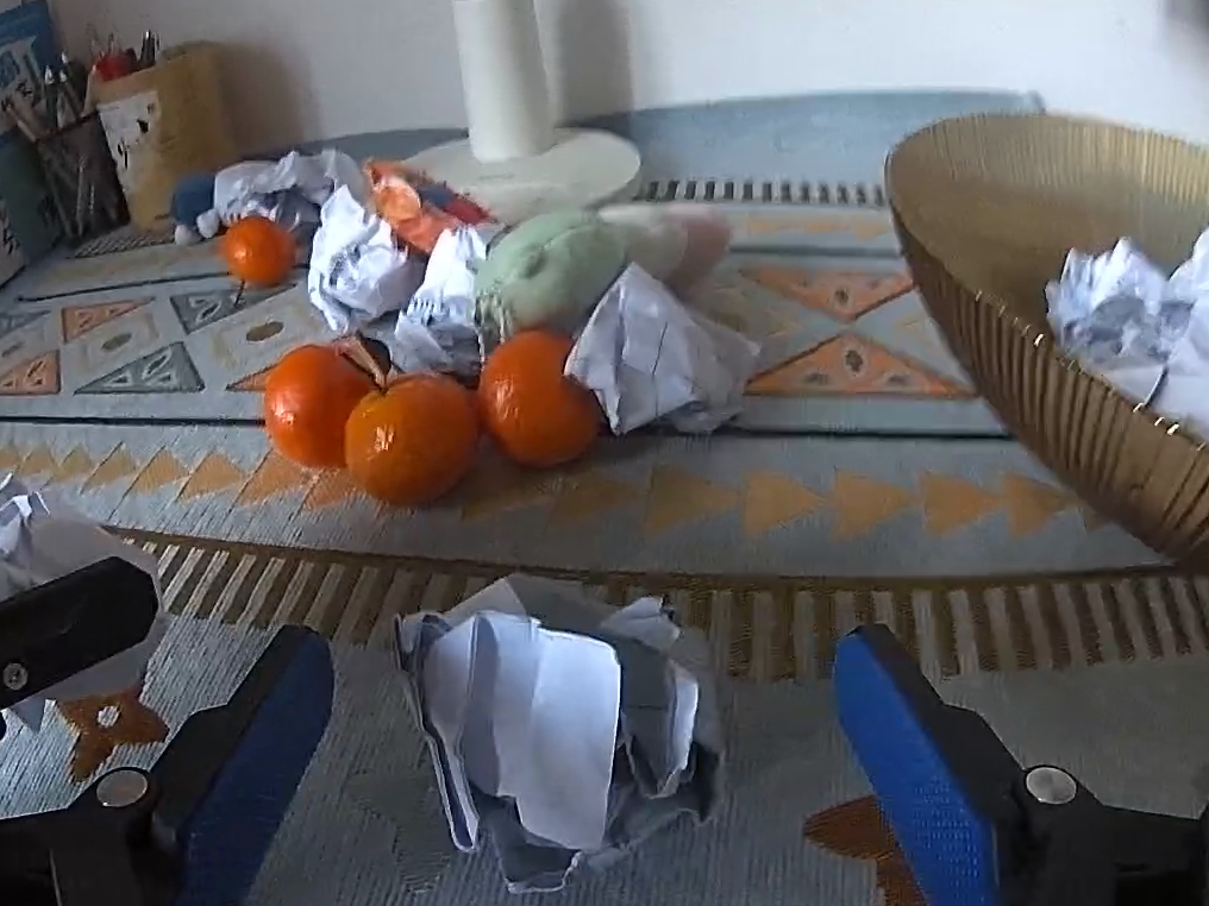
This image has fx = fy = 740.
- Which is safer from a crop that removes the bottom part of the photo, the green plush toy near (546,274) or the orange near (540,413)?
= the green plush toy
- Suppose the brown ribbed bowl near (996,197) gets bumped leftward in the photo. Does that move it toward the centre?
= yes
